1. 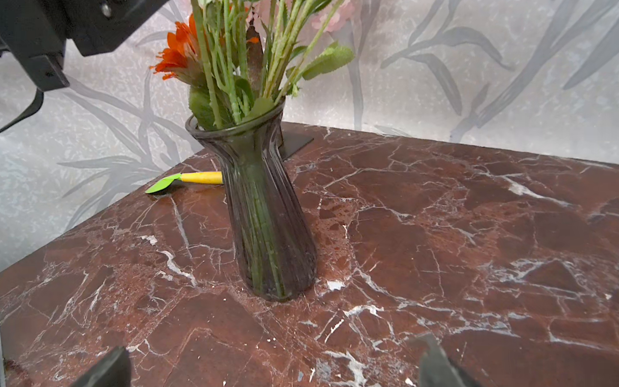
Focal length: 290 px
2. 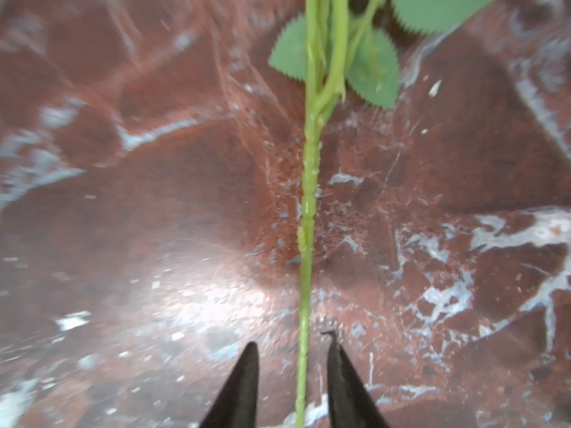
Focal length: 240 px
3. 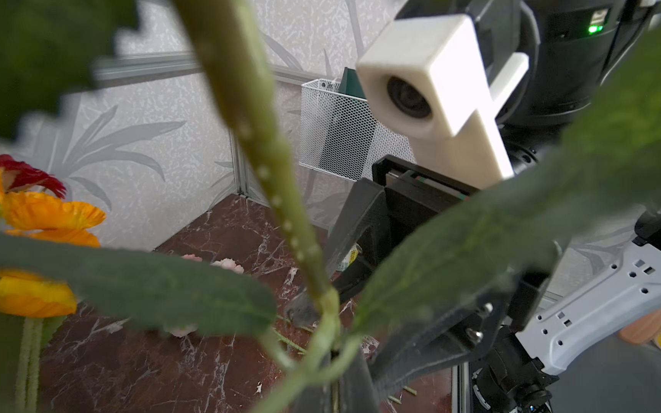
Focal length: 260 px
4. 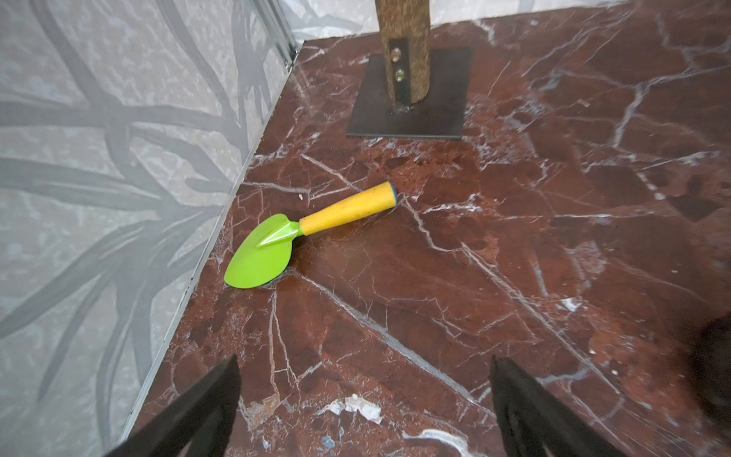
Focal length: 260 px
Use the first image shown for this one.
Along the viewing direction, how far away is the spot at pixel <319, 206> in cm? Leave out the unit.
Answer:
48.8
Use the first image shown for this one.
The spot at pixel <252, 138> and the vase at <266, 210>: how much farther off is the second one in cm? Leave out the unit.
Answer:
4.6
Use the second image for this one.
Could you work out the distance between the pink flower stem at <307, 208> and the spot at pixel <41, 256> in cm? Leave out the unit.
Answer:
12.5
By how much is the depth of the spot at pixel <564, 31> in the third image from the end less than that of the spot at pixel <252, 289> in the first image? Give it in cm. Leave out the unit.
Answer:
24.8
